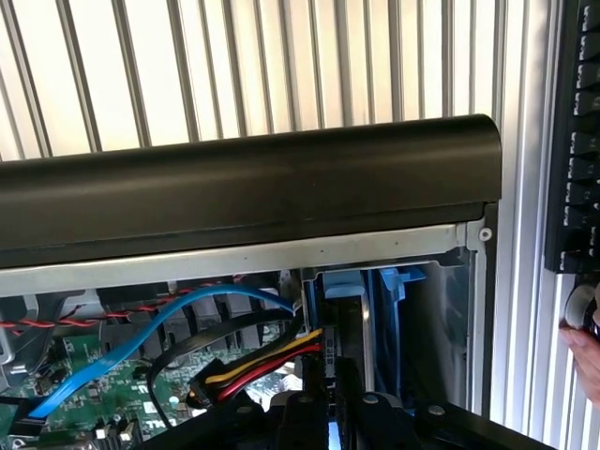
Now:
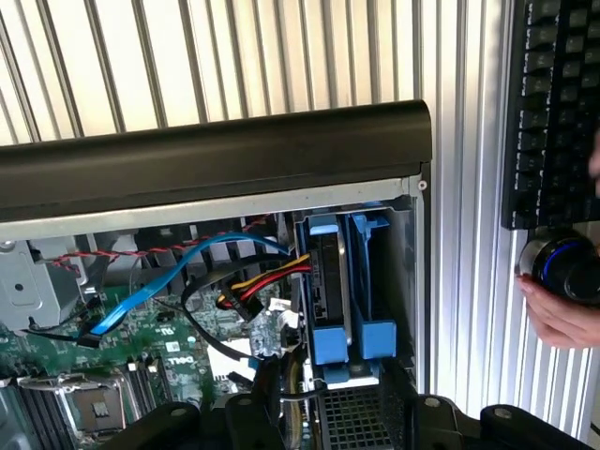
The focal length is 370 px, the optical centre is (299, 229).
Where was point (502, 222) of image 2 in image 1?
[547, 264]
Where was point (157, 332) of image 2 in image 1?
[134, 389]
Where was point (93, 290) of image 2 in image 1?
[23, 368]
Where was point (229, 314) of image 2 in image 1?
hidden
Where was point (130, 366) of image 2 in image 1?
[99, 432]
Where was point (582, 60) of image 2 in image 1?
out of view
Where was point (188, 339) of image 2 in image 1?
[170, 400]
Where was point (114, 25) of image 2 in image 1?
[90, 28]
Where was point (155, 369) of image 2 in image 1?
[128, 437]
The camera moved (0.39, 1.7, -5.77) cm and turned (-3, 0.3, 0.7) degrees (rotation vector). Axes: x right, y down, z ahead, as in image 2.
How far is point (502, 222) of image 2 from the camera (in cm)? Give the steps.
In image 1: (547, 264)
Lens distortion: small
With the camera's turn undone = (547, 264) rotated by (3, -0.3, -0.7) degrees = (544, 241)
Disparity in x = 544 - 502 = 42 px
Pixels from centre = 544 - 299 = 245 px
Depth = (focal length * move right - pixels from centre * move ahead) / disparity = (370 * 0.39 - 245 * (-5.77)) / 42 = (144.3 - (-1413.65)) / 42 = 1557.95 / 42 = 37.1 cm
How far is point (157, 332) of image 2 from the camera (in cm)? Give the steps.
In image 1: (134, 389)
Lens distortion: small
With the camera's turn undone = (134, 389) rotated by (3, -0.3, -0.7) degrees = (137, 369)
Disparity in y = 369 - 332 = 37 px
Pixels from centre = 369 - 229 = 140 px
Depth = (focal length * move down - pixels from centre * move ahead) / disparity = (370 * 1.7 - 140 * (-5.77)) / 37 = (629 - (-807.8)) / 37 = 1436.8 / 37 = 38.8 cm
